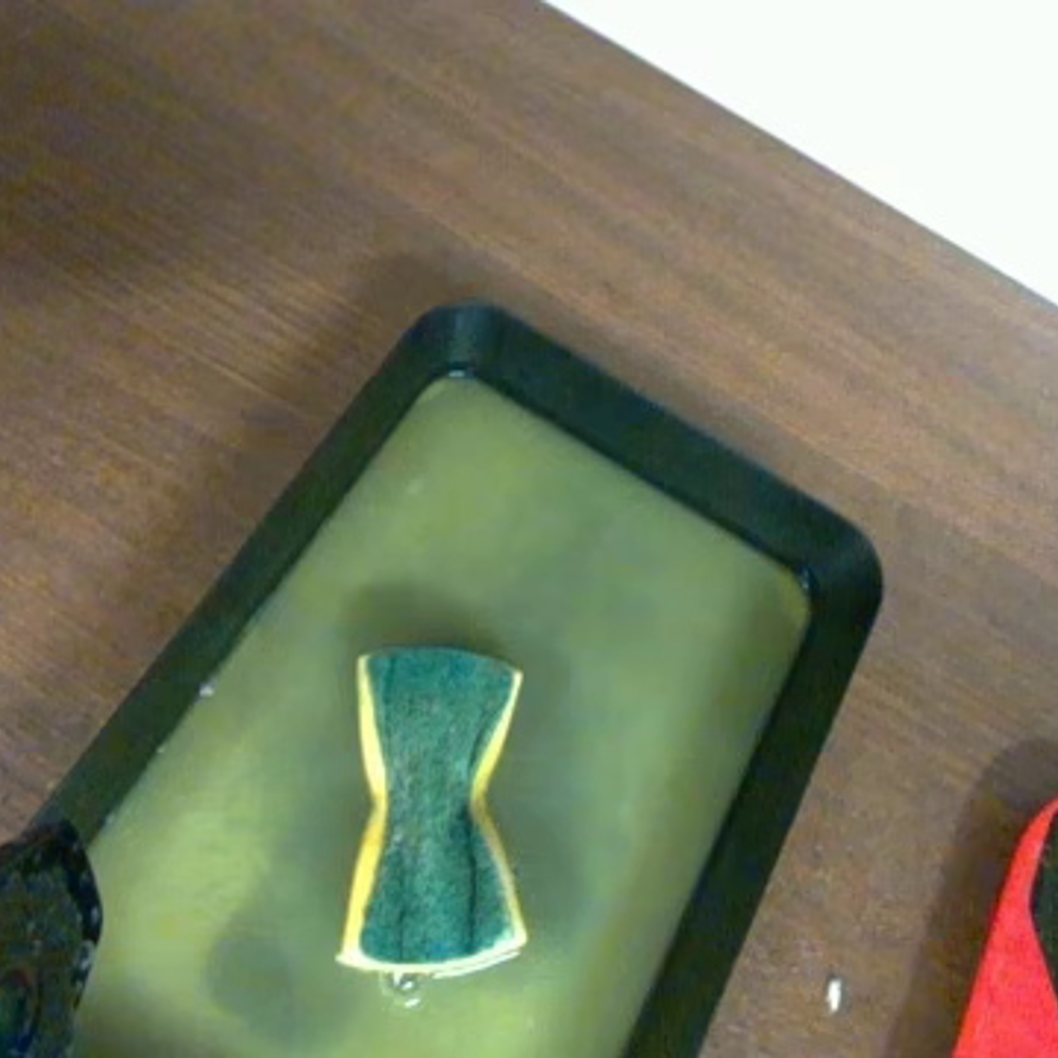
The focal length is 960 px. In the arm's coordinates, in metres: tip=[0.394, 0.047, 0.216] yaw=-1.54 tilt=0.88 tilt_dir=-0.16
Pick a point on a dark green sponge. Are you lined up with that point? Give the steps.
Dark green sponge: at (436, 924)
Spot straight below the gripper: (408, 912)
Offset right in the picture ≈ 0.008 m
Offset up in the picture ≈ -0.003 m
Picture right, in the arm's axes = (cos(yaw), sin(yaw)) = (cos(-1.54), sin(-1.54)) = (0.031, -1.000)
Picture up, in the arm's axes = (-sin(yaw), cos(yaw)) = (1.000, 0.031)
Move = offset right × picture right + offset up × picture up = 0.008 × (0.031, -1.000) + (-0.003) × (1.000, 0.031) = (-0.003, -0.008) m
Goal = tip + move = (0.394, 0.047) + (-0.003, -0.008) = (0.391, 0.039) m
Length of the move = √((-0.003)² + (-0.008)²) = 0.009 m
Lined up (within 0.02 m)? 0.009 < 0.02, so yes
